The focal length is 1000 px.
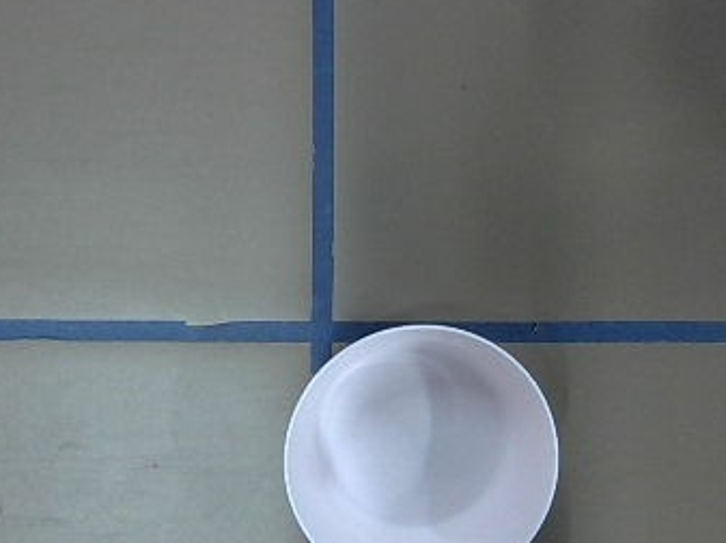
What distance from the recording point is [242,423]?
470 mm

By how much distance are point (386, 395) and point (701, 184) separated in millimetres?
177

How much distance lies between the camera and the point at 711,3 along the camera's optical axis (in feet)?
1.525

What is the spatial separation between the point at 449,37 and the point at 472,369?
15.2cm

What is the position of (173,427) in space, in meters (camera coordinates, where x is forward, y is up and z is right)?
(0.469, -0.074, -0.090)

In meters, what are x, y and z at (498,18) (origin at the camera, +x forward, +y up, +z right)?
(0.462, 0.116, 0.062)

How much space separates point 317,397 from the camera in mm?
445

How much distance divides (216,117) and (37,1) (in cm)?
9.5

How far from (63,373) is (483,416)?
198 mm

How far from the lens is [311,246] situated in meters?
0.466

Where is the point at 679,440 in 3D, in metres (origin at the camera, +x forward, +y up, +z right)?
(0.478, -0.081, 0.152)

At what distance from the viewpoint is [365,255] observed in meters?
0.467

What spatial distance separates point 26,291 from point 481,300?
212mm

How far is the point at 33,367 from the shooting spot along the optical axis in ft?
1.527

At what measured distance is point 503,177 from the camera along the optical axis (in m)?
0.467

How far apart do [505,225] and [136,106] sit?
0.586 ft

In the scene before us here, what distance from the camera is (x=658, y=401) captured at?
476mm

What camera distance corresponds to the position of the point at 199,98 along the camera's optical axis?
1.510ft
